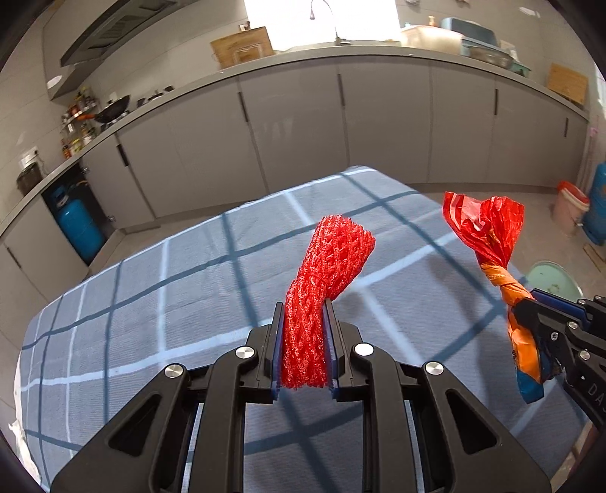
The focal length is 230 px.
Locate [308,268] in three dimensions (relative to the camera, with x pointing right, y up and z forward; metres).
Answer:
(0.004, -0.010, 0.124)

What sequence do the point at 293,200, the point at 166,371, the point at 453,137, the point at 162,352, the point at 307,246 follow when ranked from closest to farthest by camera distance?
1. the point at 166,371
2. the point at 162,352
3. the point at 307,246
4. the point at 293,200
5. the point at 453,137

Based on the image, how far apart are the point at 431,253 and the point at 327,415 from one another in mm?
195

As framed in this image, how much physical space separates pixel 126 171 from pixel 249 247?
1.366 m

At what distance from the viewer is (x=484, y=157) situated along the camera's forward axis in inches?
35.90

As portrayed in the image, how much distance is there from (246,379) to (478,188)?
1511mm

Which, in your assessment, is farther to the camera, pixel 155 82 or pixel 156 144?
pixel 155 82

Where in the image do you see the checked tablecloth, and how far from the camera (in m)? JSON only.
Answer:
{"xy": [152, 303], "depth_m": 0.242}

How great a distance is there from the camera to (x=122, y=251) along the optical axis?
1320 mm

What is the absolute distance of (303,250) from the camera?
26.8 centimetres

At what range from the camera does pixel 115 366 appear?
18.1cm

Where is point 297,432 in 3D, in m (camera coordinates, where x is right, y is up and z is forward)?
(-0.002, -0.135, 0.133)

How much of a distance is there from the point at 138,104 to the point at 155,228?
0.864 metres

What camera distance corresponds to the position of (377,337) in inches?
7.03

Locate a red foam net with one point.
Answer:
(322, 281)

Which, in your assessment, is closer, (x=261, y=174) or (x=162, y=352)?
(x=162, y=352)

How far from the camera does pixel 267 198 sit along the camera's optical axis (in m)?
0.362

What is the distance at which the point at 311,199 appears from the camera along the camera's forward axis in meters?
0.344

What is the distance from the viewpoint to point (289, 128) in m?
0.956
